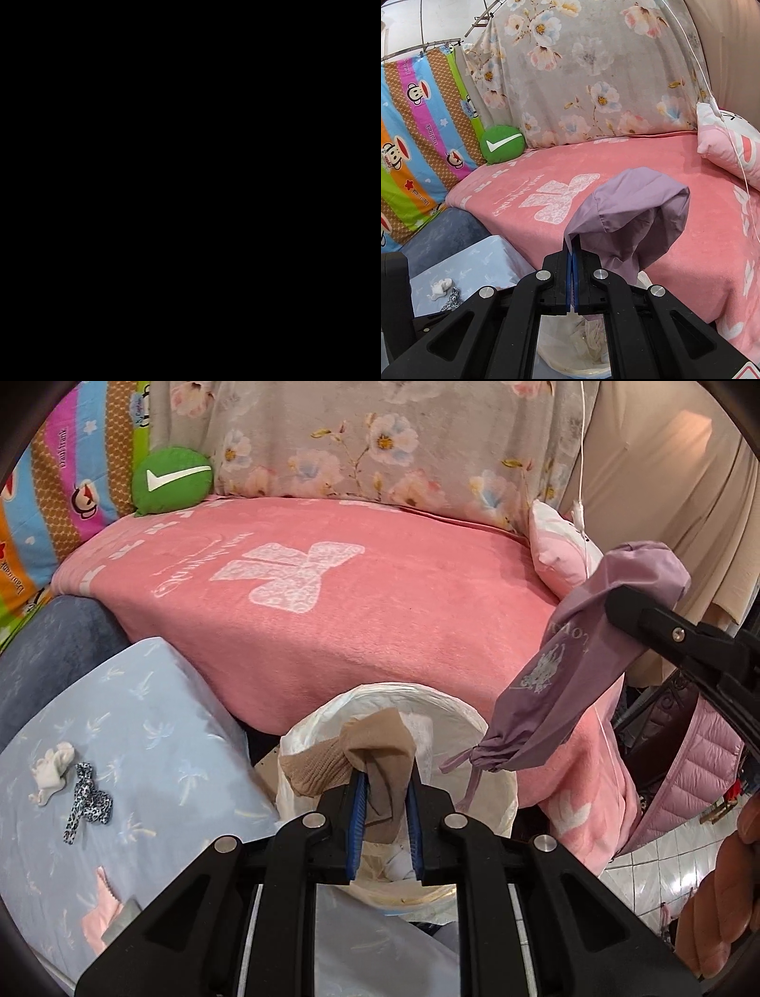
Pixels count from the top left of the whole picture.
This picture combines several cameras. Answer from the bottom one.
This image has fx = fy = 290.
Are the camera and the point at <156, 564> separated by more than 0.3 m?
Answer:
Yes.
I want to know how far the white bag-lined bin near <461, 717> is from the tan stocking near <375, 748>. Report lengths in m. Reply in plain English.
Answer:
I'd say 0.260 m.
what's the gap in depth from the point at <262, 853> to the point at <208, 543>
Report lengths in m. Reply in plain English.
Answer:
That's about 0.448 m.
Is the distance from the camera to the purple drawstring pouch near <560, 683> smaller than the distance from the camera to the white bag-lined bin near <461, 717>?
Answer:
Yes.
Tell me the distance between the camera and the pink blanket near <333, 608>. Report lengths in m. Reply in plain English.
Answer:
0.396 m or so.
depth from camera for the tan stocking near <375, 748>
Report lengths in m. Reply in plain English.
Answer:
I'd estimate 0.101 m.
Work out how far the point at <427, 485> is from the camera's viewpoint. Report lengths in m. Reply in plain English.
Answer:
It's about 0.710 m away.
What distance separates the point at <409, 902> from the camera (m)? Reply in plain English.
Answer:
It's about 0.193 m away.
